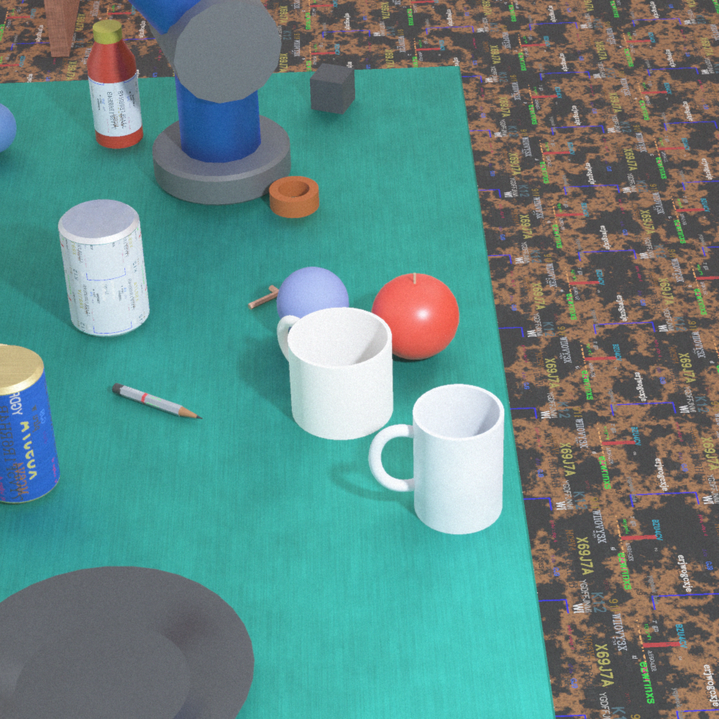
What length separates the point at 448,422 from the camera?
1.622 meters

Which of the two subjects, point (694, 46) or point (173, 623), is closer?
point (173, 623)

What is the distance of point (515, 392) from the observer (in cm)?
315.5

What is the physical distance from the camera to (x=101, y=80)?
2069 mm

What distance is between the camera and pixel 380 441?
5.197ft

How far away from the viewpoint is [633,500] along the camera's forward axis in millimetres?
2936

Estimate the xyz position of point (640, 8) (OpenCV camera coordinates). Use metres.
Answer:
(0.602, -0.751, 4.220)

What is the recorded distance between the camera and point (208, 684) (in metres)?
1.464

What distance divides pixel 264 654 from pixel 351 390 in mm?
273

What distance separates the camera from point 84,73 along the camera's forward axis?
405.5cm

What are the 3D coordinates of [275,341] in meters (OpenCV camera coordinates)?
(-0.078, -0.016, 1.824)

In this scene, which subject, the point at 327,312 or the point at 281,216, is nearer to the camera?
the point at 327,312

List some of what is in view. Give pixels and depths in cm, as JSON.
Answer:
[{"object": "ball", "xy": [310, 292], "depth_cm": 178.2}, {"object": "pencil", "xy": [152, 401], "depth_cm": 174.4}]

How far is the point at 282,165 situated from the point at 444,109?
231 mm

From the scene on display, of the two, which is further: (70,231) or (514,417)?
(514,417)

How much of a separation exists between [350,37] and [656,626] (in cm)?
182.6

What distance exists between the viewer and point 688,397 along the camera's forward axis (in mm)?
3131

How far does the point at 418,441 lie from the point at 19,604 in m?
0.338
